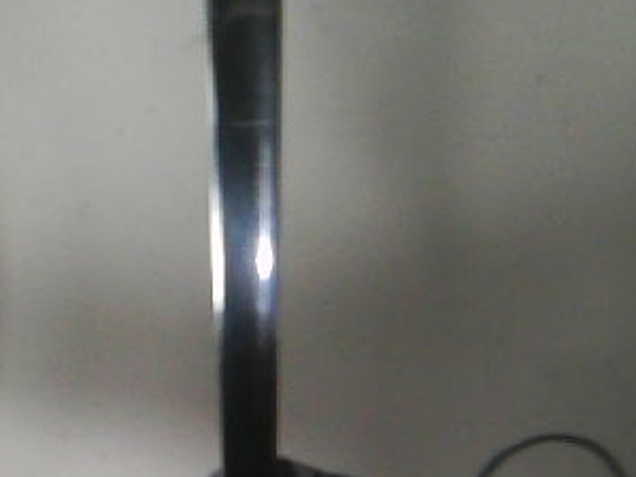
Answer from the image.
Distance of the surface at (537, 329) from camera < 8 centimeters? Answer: Nope.
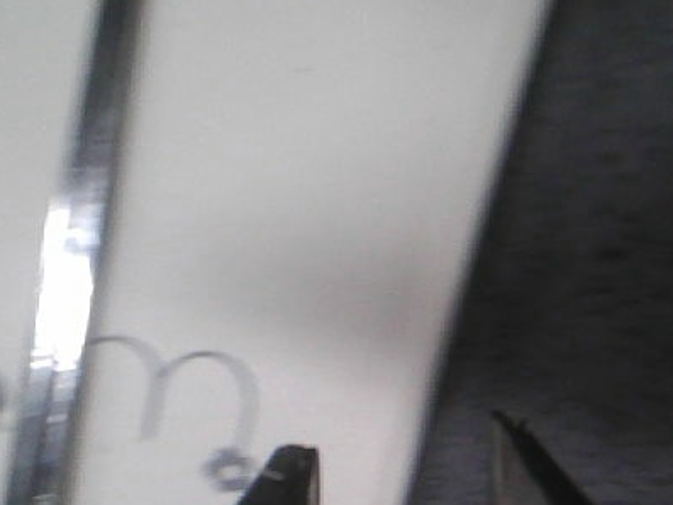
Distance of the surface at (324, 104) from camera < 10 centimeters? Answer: Nope.
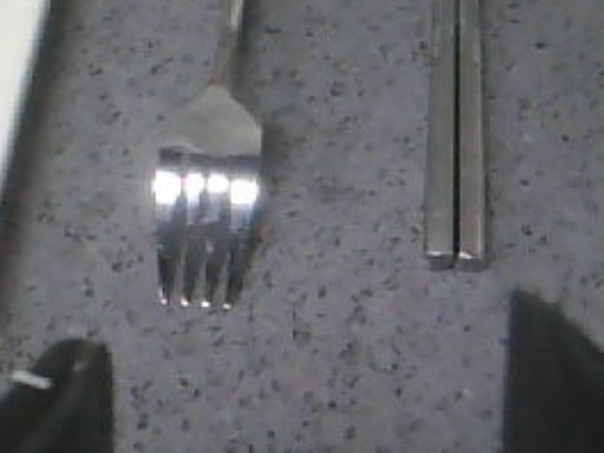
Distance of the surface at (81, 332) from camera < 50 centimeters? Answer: Yep.
